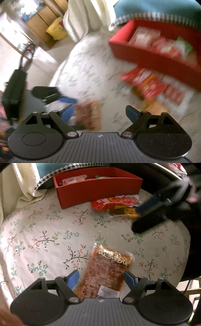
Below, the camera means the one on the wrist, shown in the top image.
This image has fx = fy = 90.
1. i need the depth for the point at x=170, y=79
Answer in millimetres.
186
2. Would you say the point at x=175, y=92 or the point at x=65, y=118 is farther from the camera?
point at x=175, y=92
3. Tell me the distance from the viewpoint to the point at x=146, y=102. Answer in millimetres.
189
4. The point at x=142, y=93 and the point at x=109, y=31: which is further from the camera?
point at x=109, y=31
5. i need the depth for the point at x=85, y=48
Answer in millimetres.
392
